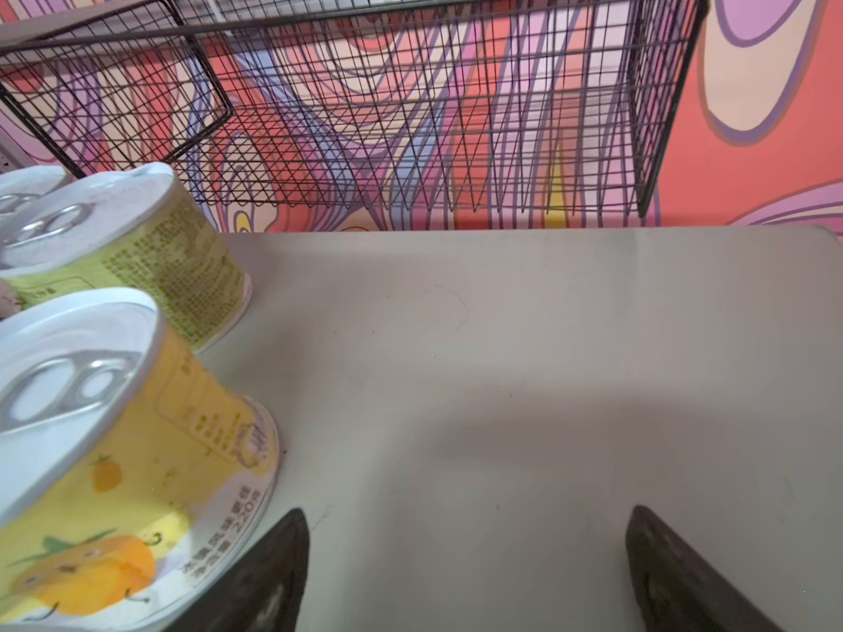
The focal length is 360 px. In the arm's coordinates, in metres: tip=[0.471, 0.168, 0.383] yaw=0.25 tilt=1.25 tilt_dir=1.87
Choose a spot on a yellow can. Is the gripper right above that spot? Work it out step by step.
Yellow can: at (107, 446)
Spot straight below the gripper: (466, 548)
Gap right in the picture: about -0.071 m
Gap up in the picture: about 0.008 m
Picture right, in the arm's axes = (cos(yaw), sin(yaw)) = (cos(0.25), sin(0.25)) = (0.969, 0.247)
Picture up, in the arm's axes = (-sin(yaw), cos(yaw)) = (-0.247, 0.969)
Move = gap right * picture right + gap up * picture up = -0.071 * (0.969, 0.247) + 0.008 * (-0.247, 0.969) = (-0.071, -0.010) m
Target = tip + move = (0.471, 0.168) + (-0.071, -0.010) = (0.400, 0.158) m
Length of the move = sqrt((-0.071)^2 + (-0.010)^2) = 0.072 m
Lined up (within 0.02 m)? 0.072 >= 0.02, so no
